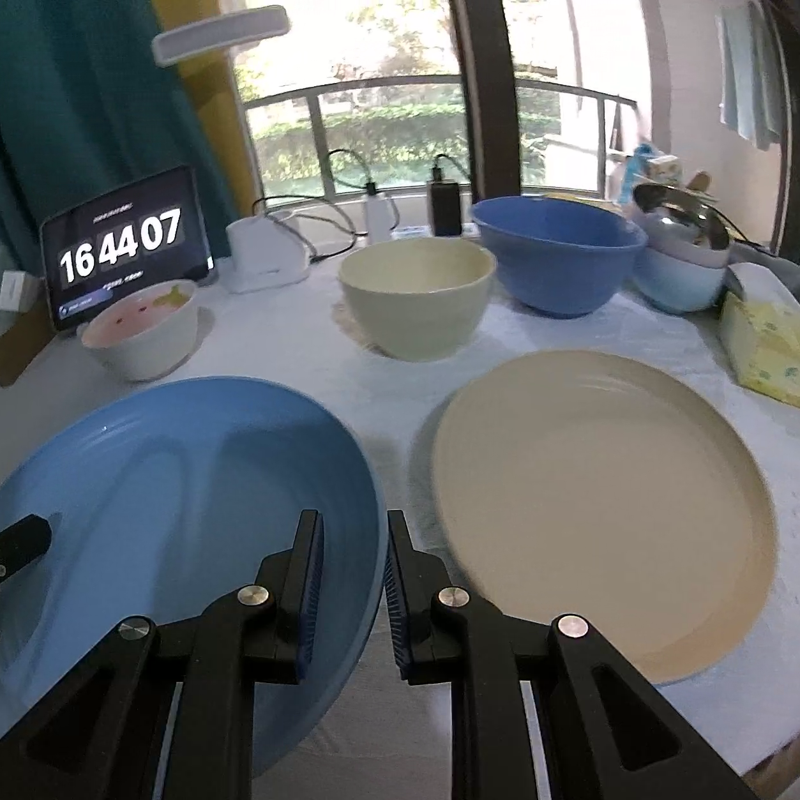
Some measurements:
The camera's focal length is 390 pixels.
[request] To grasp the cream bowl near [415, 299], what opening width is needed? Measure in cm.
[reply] 10.1
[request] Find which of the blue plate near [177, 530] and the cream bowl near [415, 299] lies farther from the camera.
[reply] cream bowl
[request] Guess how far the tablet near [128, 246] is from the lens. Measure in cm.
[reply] 42.4
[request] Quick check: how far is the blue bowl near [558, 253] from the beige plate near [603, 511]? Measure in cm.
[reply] 18.1
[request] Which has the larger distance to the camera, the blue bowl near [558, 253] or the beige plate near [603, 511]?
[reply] blue bowl
